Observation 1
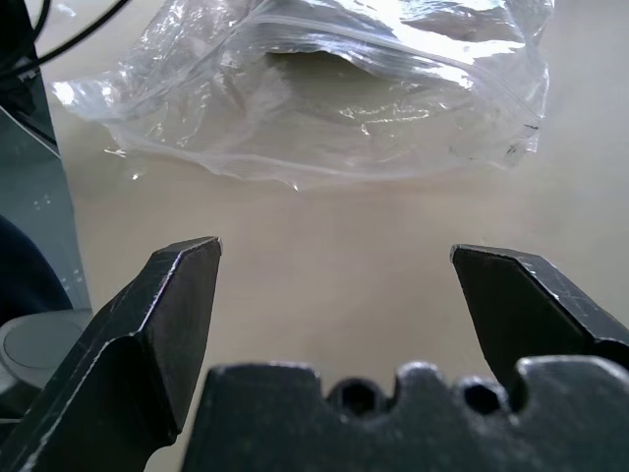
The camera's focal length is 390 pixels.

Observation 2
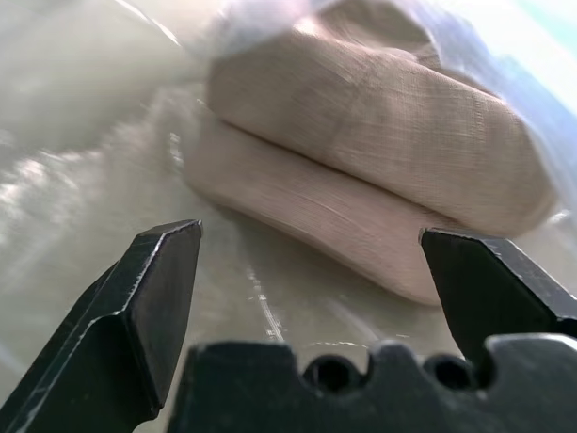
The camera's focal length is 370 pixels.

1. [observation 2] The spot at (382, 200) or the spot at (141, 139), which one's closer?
the spot at (382, 200)
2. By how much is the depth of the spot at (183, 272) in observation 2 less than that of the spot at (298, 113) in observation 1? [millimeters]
120mm
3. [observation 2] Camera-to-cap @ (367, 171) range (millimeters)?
131mm
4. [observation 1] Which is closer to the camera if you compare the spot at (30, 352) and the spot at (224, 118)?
the spot at (224, 118)
